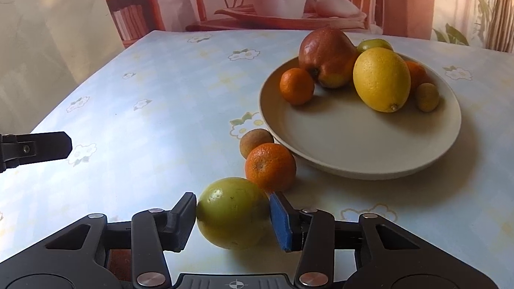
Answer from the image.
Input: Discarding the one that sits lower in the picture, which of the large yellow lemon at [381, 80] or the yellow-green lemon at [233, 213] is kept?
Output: The large yellow lemon
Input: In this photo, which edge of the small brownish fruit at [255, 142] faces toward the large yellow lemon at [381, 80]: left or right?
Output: Right
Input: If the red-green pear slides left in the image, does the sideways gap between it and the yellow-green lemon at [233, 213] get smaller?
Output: Yes
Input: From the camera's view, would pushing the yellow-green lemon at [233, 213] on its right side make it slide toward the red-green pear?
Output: No
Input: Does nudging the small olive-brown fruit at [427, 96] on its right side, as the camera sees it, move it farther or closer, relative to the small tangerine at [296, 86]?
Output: Closer
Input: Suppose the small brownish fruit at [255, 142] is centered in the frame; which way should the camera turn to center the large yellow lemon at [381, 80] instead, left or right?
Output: Right
